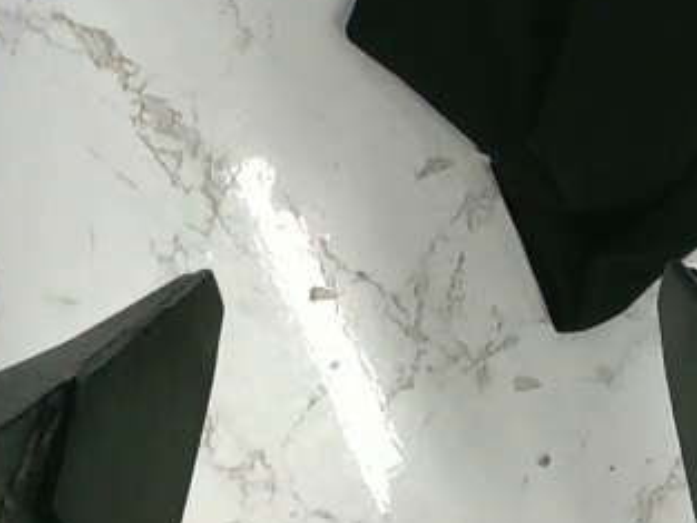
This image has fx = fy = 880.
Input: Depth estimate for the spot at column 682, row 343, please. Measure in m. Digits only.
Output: 0.134
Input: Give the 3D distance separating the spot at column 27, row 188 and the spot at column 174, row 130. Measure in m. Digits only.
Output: 0.056
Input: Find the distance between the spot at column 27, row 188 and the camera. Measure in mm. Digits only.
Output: 323
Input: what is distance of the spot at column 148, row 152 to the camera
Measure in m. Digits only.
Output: 0.320
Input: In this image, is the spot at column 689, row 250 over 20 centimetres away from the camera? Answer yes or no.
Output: yes
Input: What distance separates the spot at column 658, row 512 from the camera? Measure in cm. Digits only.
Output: 35.0
